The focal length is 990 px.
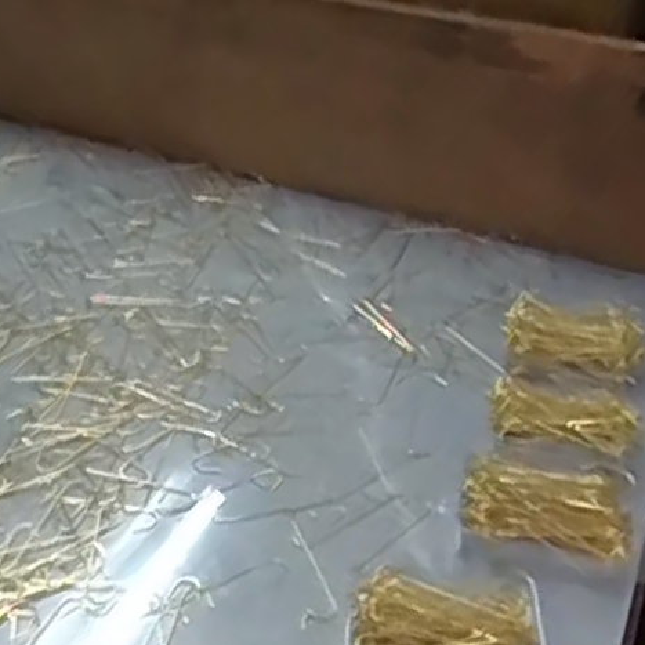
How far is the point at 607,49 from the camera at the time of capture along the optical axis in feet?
1.914

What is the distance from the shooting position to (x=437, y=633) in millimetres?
400

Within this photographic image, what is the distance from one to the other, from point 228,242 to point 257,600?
0.976 ft

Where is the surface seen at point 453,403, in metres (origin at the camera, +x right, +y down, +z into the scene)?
(0.069, 0.044, 0.536)

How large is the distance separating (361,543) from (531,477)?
86 mm

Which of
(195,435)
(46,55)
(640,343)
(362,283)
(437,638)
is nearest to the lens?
(437,638)

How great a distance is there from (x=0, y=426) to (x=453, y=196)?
38.6 centimetres

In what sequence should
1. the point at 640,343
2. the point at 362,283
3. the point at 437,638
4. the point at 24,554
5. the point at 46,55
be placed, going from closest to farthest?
the point at 437,638 → the point at 24,554 → the point at 640,343 → the point at 362,283 → the point at 46,55

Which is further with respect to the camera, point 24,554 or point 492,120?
point 492,120

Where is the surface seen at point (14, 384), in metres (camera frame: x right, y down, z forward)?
(-0.171, 0.035, 0.536)

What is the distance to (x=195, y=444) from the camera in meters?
0.508

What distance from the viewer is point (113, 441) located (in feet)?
1.653

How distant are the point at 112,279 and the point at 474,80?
0.263m

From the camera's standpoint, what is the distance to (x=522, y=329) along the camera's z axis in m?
0.572

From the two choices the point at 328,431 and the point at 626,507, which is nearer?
the point at 626,507

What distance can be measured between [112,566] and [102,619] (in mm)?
29

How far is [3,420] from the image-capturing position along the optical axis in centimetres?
51.0

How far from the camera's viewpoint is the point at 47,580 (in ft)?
1.408

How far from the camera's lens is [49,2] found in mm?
743

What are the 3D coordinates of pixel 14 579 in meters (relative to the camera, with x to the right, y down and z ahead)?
(-0.138, 0.115, 0.430)

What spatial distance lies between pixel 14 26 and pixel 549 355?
19.61 inches

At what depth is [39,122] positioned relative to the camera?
2.738ft

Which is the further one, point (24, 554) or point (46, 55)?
point (46, 55)
